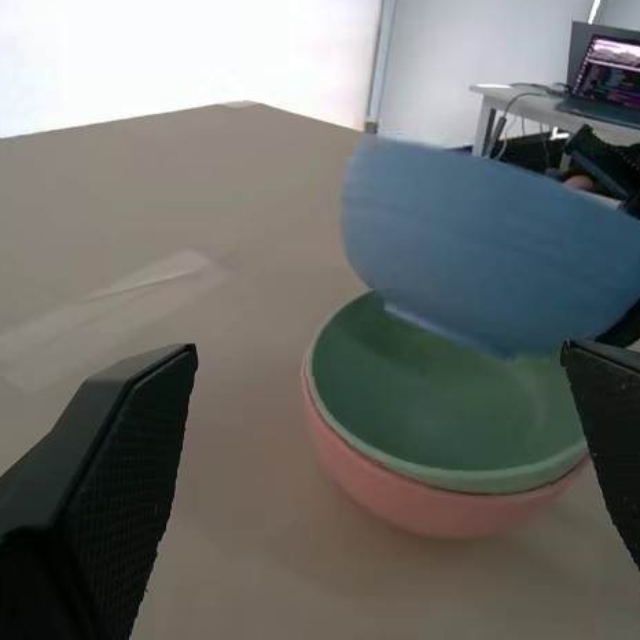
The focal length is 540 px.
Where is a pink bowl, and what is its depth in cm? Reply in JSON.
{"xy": [411, 506], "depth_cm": 19.9}
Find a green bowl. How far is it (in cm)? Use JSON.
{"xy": [458, 419], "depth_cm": 27.6}
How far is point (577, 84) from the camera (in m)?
1.329
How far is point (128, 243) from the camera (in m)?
0.445
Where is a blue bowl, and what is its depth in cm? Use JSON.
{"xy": [506, 261], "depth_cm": 19.0}
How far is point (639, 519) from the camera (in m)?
0.078
